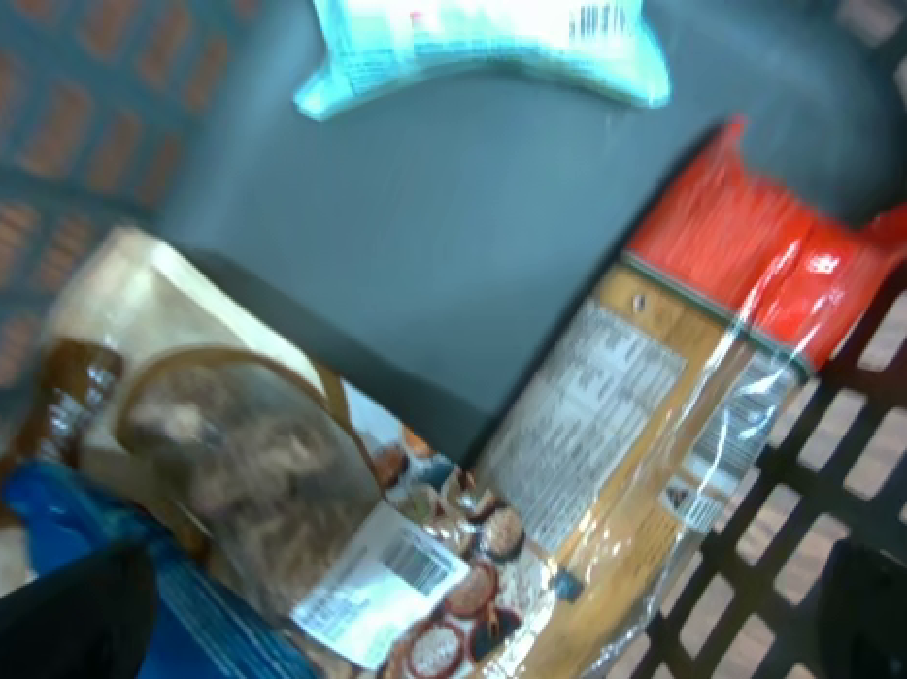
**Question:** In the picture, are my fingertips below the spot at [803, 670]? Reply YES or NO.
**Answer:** NO

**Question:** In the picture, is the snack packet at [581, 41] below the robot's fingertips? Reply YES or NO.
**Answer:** NO

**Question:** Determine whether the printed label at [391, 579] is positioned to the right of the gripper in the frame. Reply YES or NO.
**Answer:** NO

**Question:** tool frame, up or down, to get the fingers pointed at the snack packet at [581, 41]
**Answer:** up

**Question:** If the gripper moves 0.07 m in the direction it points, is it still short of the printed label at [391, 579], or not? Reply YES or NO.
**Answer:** YES

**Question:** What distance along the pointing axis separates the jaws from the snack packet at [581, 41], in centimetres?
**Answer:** 14.9 cm

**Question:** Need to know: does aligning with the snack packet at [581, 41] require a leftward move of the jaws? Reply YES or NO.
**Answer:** NO

